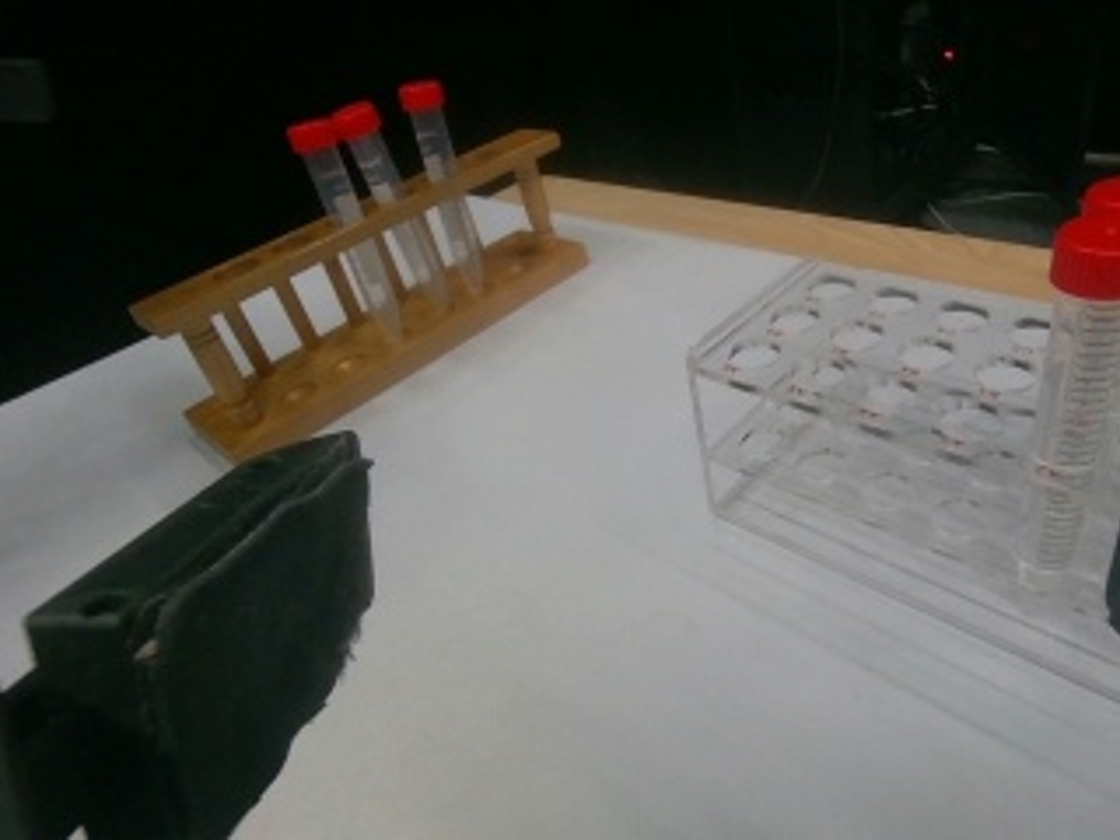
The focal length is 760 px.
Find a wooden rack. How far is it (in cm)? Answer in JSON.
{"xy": [281, 397], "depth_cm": 39.3}
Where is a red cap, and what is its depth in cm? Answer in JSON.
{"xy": [1107, 267], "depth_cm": 15.3}
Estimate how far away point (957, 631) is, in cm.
23.3
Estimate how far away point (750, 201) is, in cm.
165.2
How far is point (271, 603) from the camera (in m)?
0.07
